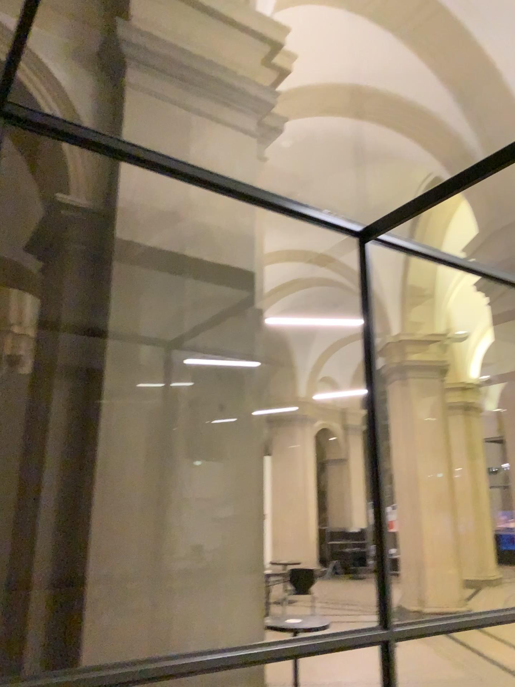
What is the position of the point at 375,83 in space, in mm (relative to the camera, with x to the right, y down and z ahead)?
(457, -970, 2191)

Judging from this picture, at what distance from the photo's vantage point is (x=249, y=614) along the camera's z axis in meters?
2.94

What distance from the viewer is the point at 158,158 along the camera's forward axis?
8.67ft

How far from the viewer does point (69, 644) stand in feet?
7.81

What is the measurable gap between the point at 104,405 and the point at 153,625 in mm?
992

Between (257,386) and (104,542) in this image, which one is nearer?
(104,542)

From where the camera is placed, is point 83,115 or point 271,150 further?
point 271,150

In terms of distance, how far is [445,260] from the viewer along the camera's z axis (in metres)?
3.66

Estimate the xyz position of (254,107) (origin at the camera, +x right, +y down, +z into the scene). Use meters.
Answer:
(-0.01, -0.94, 2.34)

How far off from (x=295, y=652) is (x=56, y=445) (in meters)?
1.40

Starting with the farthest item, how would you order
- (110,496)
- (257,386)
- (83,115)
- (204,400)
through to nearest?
1. (257,386)
2. (204,400)
3. (110,496)
4. (83,115)

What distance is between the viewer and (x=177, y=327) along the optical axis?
2.96 metres

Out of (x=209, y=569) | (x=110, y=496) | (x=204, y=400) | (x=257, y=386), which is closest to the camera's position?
(x=110, y=496)

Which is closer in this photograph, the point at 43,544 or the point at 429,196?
the point at 43,544

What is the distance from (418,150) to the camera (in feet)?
8.57

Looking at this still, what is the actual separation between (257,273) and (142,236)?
85 centimetres

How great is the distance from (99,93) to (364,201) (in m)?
1.51

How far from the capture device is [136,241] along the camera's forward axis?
2949 mm

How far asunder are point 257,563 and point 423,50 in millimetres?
2548

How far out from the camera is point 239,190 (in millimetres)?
2848

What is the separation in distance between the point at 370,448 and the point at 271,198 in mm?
1373

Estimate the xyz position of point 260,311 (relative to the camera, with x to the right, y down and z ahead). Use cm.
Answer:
(2, -16, 358)

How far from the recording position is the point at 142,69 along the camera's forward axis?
6.95ft
